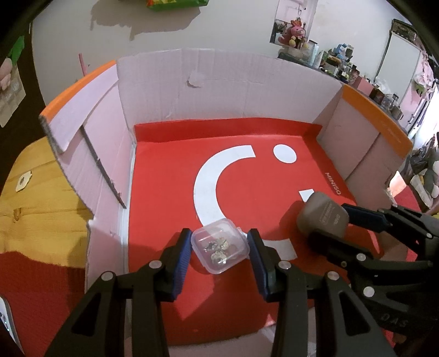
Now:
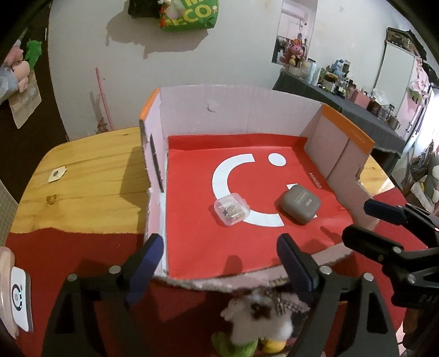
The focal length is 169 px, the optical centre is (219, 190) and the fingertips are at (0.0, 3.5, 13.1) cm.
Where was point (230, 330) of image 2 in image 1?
out of view
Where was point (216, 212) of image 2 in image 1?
[195, 252]
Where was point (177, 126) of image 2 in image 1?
[146, 109]
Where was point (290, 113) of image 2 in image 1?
[302, 92]
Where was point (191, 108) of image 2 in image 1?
[164, 82]
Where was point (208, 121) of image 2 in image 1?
[190, 101]
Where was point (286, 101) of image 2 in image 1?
[296, 76]
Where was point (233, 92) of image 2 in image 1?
[224, 60]
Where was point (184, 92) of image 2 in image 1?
[154, 60]
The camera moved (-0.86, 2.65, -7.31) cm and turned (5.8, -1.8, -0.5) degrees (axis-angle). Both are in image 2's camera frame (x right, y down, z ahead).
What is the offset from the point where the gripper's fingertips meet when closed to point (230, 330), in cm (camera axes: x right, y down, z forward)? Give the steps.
Match in image 1: out of view, so can't triangulate
Depth ≈ 11.5 cm
Right of the camera ≈ 1.0 cm
Down from the camera ≈ 12.8 cm
Offset = (right, down, depth) - fingertips = (1.0, 12.8, 11.5) - (0.0, 3.5, 13.1) = (1.0, 9.3, -1.6) cm
Would the fingertips close on that exact spot? no
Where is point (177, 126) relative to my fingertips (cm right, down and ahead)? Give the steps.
Match in image 1: (146, 109)
Lens distortion: too large to triangulate
Depth ≈ 23.5 cm
Right of the camera ≈ -6.4 cm
Down from the camera ≈ -9.5 cm
Offset = (right, down, depth) - fingertips = (-6.4, -9.5, 23.5) - (0.0, 3.5, 13.1) = (-6.4, -13.0, 10.4) cm
Would the fingertips close on that exact spot? no
